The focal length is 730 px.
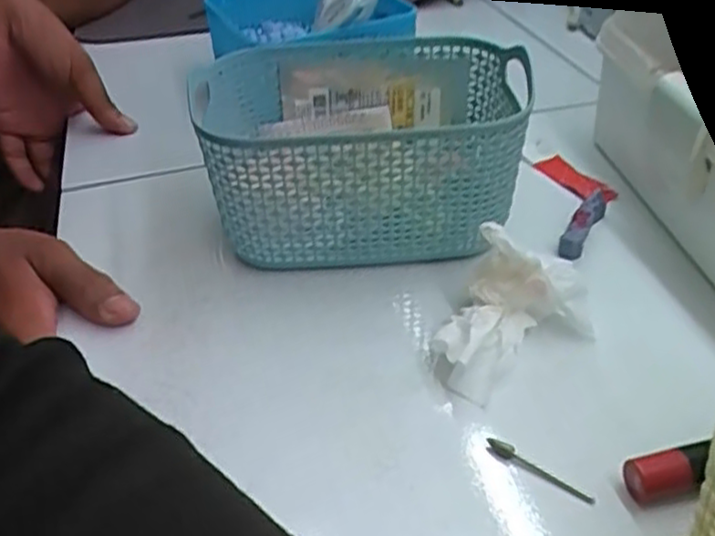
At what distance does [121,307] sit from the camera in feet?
1.161

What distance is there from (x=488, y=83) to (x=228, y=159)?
16.5cm

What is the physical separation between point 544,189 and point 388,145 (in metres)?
0.172

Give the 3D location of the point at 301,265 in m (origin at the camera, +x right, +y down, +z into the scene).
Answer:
(-0.029, -0.001, 0.380)

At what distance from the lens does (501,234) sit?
1.090 ft

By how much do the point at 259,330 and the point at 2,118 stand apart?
35.2 centimetres

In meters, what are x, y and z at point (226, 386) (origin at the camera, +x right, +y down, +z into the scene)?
(-0.059, 0.054, 0.332)

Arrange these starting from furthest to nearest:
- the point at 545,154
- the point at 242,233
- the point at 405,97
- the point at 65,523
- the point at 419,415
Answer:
1. the point at 545,154
2. the point at 405,97
3. the point at 242,233
4. the point at 419,415
5. the point at 65,523

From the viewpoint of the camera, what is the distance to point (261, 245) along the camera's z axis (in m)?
0.370

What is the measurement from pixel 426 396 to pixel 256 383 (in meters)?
0.079

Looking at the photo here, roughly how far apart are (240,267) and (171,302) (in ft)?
0.130

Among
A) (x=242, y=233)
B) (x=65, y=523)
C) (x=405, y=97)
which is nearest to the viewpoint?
(x=65, y=523)

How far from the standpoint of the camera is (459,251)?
37.9 cm

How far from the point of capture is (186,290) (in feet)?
1.274

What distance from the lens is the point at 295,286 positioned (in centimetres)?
37.4

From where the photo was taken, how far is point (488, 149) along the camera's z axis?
34.2cm

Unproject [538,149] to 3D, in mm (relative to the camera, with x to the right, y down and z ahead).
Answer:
(117, -77, 474)

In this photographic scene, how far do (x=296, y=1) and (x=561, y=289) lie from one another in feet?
1.154

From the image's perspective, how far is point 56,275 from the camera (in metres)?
0.363

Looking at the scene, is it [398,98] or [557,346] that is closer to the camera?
[557,346]

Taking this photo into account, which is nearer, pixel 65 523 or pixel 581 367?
pixel 65 523

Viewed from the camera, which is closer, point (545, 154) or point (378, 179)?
point (378, 179)

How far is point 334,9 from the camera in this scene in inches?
20.63
